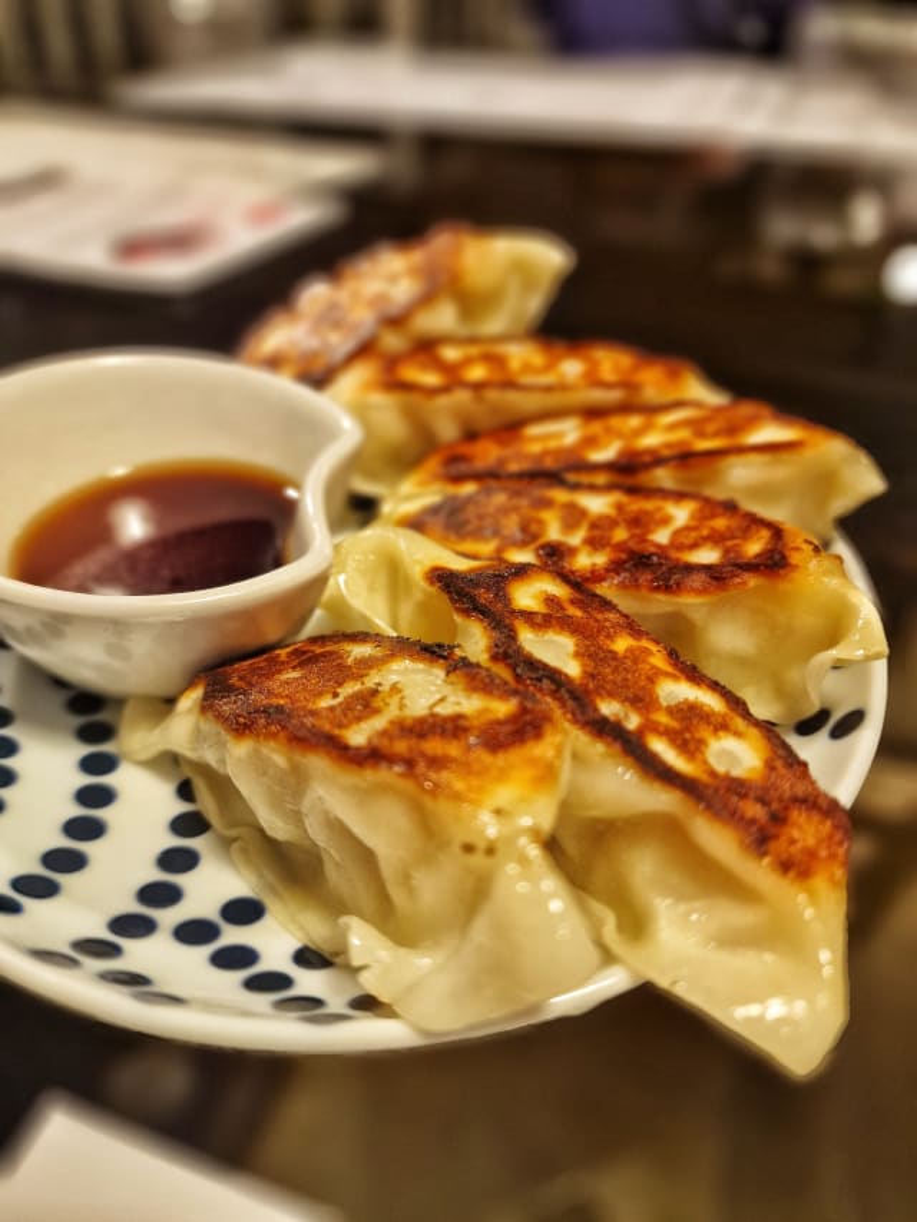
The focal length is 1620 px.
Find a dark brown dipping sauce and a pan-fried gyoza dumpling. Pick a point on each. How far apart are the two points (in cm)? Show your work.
Dark brown dipping sauce: at (159, 529), depth ≈ 26.6 cm
Pan-fried gyoza dumpling: at (648, 790), depth ≈ 20.8 cm
Gap in the image plane ≈ 8.2 cm
Depth gap = 26.6 - 20.8 = 5.8 cm
Total distance = sqrt(gap in the image plane^2 + depth gap^2) = sqrt(8.2^2 + 5.8^2) = 10.0 cm
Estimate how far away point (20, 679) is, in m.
0.247
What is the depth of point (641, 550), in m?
0.243
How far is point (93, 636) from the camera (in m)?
0.230
